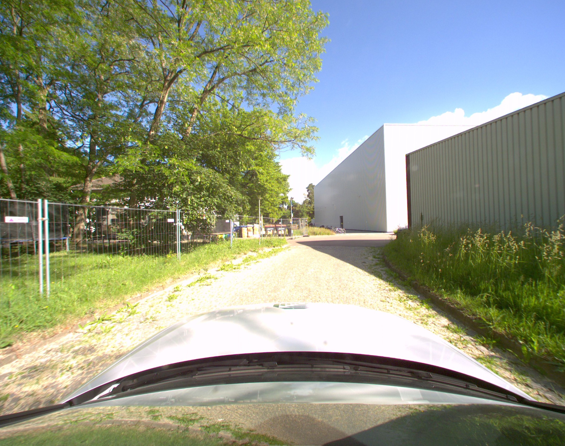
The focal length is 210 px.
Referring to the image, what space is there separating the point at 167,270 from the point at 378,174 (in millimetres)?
30496

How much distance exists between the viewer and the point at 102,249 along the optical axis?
40.1ft

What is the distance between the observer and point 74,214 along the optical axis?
50.0 ft

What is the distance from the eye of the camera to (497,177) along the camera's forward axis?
803 cm

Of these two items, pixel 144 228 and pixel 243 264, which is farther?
pixel 144 228

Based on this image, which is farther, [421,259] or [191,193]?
[191,193]

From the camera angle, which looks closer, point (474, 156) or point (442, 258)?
point (442, 258)

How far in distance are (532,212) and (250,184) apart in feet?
65.8

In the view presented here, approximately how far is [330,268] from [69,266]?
8863 mm

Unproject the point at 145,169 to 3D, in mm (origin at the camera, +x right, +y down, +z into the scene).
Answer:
(-5323, -2049, 8458)

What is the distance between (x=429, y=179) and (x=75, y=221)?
2372cm

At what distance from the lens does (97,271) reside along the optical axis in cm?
634

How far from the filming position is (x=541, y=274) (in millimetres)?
3240

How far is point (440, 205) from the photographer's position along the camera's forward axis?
35.4 ft

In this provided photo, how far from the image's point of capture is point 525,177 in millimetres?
7132

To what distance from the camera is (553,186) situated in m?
6.37

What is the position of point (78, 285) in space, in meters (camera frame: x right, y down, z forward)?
(-4.14, 1.25, 4.47)

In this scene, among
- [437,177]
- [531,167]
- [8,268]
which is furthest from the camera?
[437,177]

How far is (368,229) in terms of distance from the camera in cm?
3393

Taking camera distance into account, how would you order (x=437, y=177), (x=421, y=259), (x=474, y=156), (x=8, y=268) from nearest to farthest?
(x=421, y=259) < (x=8, y=268) < (x=474, y=156) < (x=437, y=177)

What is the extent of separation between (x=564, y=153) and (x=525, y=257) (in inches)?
203

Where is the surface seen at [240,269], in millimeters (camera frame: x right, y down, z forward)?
(-1404, 1555, 7249)

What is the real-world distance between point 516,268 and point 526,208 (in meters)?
5.43
